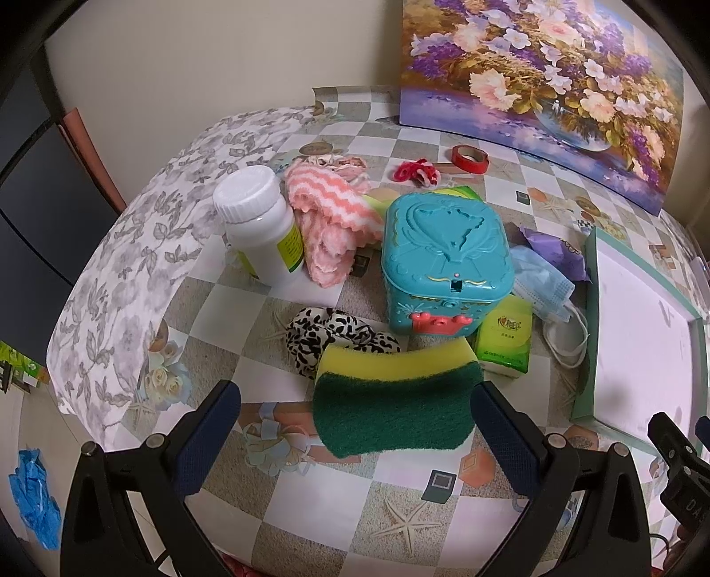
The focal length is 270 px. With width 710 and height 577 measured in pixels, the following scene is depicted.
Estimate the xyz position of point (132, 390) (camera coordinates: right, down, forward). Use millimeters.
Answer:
(-234, 90, 206)

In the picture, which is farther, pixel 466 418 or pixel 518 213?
pixel 518 213

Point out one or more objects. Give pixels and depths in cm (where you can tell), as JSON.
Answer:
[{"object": "checked tablecloth", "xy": [311, 497], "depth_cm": 16.0}, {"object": "leopard-print scrunchie", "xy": [329, 337]}, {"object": "teal plastic box", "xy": [444, 262], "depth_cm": 14.4}, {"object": "yellow-and-green sponge", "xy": [395, 400], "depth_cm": 13.2}]

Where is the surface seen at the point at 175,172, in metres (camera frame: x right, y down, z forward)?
(-0.349, -0.259, 0.404)

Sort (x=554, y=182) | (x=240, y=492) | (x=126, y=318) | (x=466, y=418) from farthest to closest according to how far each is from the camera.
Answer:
(x=554, y=182) > (x=126, y=318) > (x=240, y=492) > (x=466, y=418)

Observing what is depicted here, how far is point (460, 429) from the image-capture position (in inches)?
5.49

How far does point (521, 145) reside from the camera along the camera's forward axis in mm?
336

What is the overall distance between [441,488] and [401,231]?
17.9cm

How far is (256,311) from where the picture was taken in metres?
0.24

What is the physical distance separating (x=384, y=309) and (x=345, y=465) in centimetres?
12.9

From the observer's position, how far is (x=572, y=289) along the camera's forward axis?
0.19 meters

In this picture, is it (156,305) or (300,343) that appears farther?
(156,305)

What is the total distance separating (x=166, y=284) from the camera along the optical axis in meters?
0.27

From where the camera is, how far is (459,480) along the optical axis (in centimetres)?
15.6

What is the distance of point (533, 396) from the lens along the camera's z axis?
0.585 feet

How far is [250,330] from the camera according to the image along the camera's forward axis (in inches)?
8.98

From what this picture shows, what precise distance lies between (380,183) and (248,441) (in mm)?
307

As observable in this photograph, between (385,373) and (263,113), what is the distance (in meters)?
0.63
